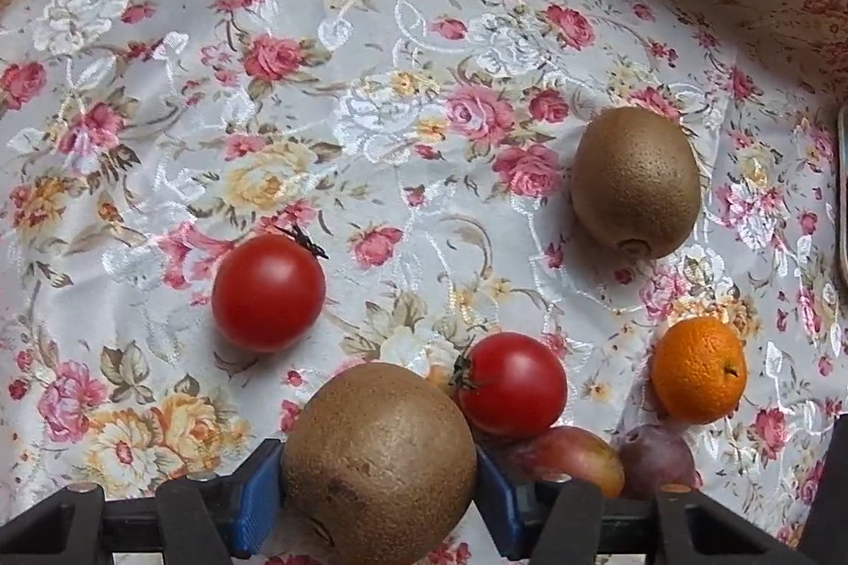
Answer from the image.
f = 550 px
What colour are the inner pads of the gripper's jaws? The inner pads of the gripper's jaws are blue.
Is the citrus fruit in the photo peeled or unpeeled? The citrus fruit is unpeeled.
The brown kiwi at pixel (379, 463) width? 47 mm
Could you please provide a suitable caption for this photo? A robotic gripper is positioned around a piece of fruit, with more produce resting on a floral cloth.
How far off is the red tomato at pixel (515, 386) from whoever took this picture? 168 mm
